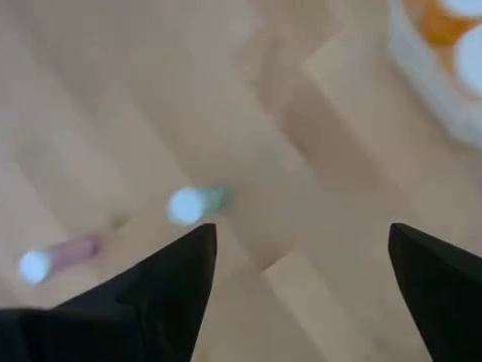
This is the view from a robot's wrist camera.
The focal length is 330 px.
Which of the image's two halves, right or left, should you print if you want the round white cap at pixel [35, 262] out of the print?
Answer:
Right.
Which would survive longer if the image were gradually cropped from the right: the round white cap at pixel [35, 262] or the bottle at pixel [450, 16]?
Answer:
The round white cap.
